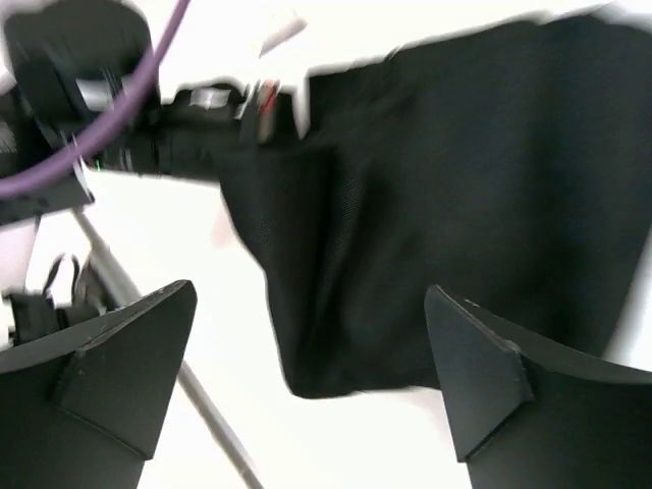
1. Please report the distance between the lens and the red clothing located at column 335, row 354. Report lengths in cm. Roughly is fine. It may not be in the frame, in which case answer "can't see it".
can't see it
